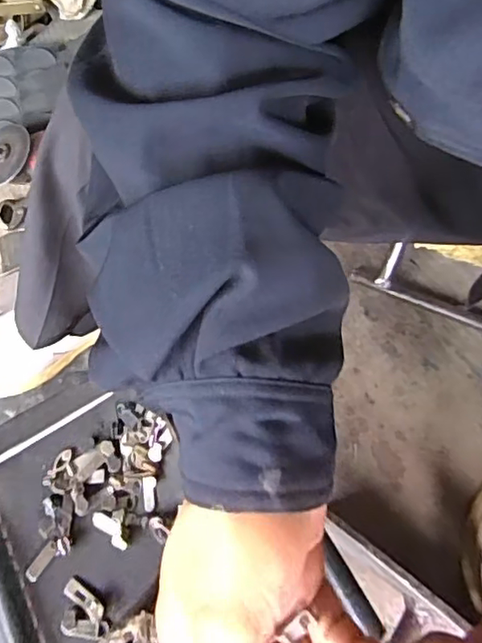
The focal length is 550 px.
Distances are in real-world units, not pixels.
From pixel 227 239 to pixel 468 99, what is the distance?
11.4cm

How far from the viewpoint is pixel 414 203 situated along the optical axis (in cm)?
40.0

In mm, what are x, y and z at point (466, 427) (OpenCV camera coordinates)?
(251, 98, 694)

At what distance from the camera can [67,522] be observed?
485 mm

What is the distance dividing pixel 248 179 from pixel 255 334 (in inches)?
2.41

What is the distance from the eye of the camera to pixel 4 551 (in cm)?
47.4

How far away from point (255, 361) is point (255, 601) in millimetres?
75

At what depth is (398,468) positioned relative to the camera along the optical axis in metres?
0.70

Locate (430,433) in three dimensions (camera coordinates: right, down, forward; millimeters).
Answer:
(211, 106, 698)

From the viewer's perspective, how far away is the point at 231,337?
220mm

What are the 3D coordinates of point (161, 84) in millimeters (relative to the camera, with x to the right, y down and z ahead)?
(-37, -110, 228)

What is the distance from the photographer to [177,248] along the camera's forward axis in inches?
8.54

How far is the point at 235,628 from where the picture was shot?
212mm

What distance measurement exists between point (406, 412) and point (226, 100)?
0.55 metres

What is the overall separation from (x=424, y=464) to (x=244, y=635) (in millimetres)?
519

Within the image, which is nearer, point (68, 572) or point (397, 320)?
point (68, 572)

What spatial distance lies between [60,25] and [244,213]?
0.77 meters

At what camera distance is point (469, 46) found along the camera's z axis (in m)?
0.18

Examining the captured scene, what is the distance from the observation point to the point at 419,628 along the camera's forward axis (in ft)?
2.00
